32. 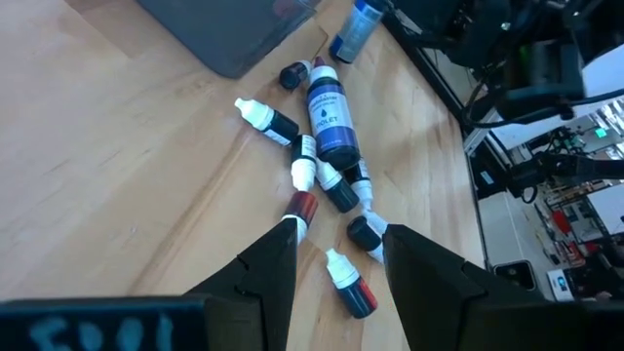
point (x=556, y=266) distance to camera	342.0 centimeters
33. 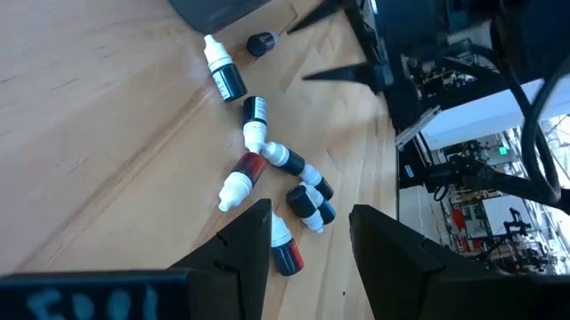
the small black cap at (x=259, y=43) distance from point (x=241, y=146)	9.9 centimeters
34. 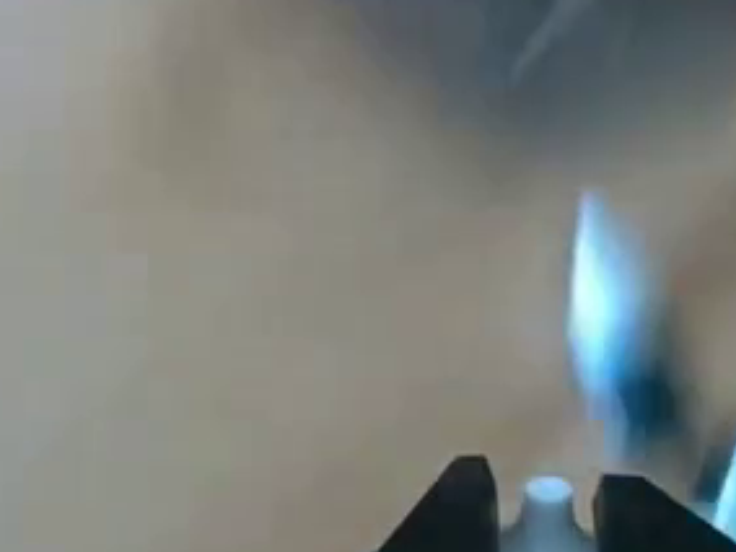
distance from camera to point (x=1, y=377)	18.8 centimeters
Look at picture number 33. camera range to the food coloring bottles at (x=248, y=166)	19.1 centimeters
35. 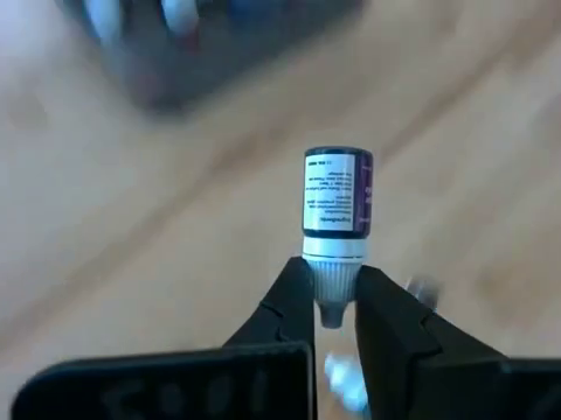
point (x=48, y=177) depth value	21.4 centimeters
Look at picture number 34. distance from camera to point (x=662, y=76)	20.3 centimeters
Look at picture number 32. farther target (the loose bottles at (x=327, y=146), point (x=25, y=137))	the loose bottles at (x=327, y=146)
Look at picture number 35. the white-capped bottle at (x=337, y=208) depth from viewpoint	9.3 centimeters
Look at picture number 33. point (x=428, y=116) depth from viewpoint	66.6 centimeters
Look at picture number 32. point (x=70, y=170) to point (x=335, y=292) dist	16.0 centimeters
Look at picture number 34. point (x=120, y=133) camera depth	19.5 centimeters
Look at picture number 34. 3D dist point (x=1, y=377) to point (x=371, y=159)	9.2 centimeters
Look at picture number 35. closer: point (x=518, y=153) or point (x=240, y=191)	point (x=240, y=191)
